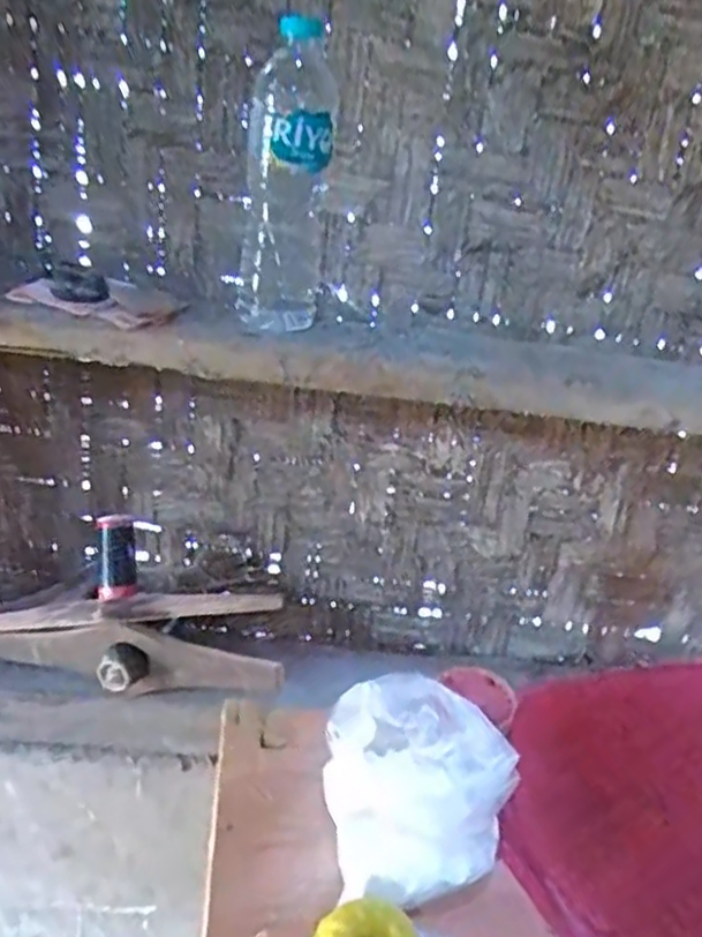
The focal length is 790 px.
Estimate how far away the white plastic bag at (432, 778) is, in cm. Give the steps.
Opposite edges: (414, 673), (414, 908)
Physical size ≈ 15.0 cm
Apparent size = 908 − 673 = 235 px
Depth = focal length × physical size / apparent size = 790 × 15.0 / 235 = 50.4 cm
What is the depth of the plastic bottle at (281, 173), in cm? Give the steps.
Opposite edges: (301, 14), (271, 332)
Physical size ≈ 25.4 cm
Apparent size = √((301 − 271)² + (332 − 14)²) = 319 px
Depth = focal length × physical size / apparent size = 790 × 25.4 / 319 = 62.9 cm
